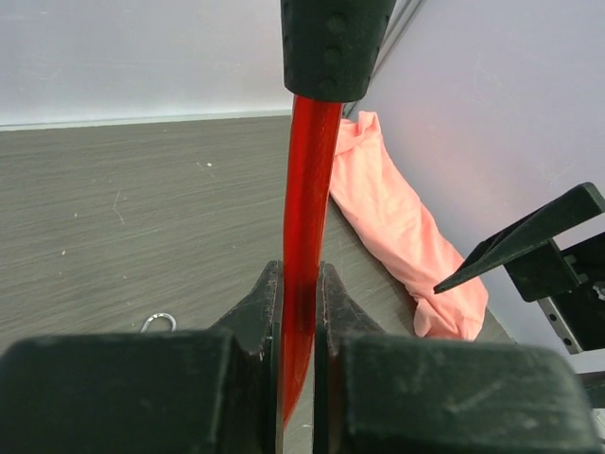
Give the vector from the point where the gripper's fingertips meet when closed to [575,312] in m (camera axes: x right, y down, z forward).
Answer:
(0.210, 0.047, 0.129)

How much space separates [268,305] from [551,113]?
705mm

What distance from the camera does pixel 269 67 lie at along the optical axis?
2.317 ft

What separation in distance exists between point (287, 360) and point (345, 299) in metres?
0.040

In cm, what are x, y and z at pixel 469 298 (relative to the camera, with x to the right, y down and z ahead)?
(30.4, 12.7, 67.2)

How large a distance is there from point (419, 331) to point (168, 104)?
573 mm

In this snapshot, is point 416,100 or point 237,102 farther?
point 416,100

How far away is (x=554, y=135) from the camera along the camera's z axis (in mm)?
620

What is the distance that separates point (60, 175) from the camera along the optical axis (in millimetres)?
502

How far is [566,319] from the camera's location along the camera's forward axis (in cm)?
28.4

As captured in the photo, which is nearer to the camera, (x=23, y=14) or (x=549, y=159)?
(x=23, y=14)

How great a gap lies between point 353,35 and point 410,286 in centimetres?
58.7

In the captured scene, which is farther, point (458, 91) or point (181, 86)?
point (458, 91)

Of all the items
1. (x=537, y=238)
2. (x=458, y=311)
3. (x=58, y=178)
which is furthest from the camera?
(x=458, y=311)

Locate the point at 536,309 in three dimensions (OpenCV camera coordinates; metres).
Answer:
(0.452, 0.157, 0.710)

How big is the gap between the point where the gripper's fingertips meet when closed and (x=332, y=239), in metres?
0.497

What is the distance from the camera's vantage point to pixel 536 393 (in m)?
0.031

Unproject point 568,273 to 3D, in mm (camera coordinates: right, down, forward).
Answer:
(192, 33, 265)

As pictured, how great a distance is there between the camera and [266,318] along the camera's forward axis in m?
0.090

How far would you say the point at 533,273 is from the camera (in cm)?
28.8

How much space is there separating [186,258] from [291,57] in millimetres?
466

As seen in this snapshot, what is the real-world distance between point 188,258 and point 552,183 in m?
0.619

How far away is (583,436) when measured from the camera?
3.0 cm

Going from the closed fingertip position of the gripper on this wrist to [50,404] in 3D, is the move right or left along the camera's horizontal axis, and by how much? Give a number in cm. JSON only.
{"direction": "left", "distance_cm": 1.9}

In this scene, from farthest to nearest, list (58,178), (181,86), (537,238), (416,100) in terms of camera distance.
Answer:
(416,100), (181,86), (58,178), (537,238)

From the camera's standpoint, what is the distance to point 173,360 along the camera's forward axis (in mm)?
33

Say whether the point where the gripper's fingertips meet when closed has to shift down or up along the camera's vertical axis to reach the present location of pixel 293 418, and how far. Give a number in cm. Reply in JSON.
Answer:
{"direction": "down", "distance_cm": 21.4}
